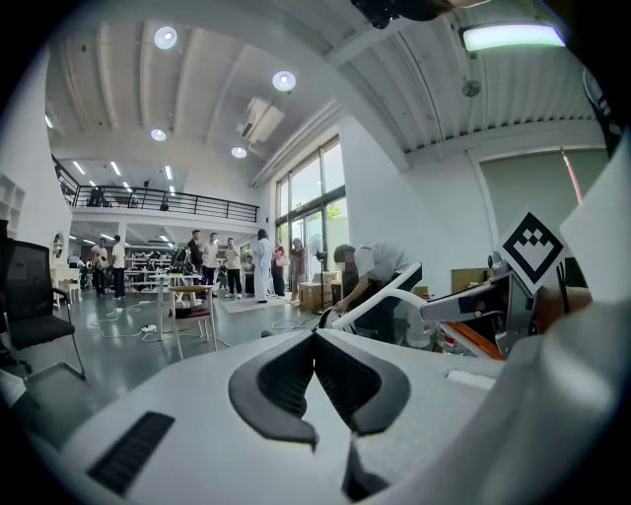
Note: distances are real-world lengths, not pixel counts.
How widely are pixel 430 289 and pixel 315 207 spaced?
3.178 meters

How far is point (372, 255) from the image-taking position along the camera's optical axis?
1254 mm

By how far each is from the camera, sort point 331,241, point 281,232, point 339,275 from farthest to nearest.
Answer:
1. point 281,232
2. point 331,241
3. point 339,275

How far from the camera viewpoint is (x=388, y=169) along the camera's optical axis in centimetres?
221.9

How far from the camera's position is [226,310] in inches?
99.92

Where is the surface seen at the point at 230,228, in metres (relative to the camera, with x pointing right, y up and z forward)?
(-3.114, 0.922, 5.021)

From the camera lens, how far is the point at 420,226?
1917mm

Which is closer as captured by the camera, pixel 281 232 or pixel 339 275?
pixel 339 275

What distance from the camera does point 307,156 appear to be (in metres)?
4.206

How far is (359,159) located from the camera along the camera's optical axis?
2.623 metres

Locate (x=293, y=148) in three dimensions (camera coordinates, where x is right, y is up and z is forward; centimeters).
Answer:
(-67.9, 329.4, 409.1)

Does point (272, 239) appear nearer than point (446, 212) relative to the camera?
No

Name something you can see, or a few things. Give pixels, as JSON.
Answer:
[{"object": "squeegee", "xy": [379, 298]}]

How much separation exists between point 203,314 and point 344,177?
3242mm

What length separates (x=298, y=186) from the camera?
4.611 m

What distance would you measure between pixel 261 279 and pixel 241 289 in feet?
3.817

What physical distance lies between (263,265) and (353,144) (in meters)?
3.273

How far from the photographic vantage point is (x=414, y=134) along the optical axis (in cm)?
152.6
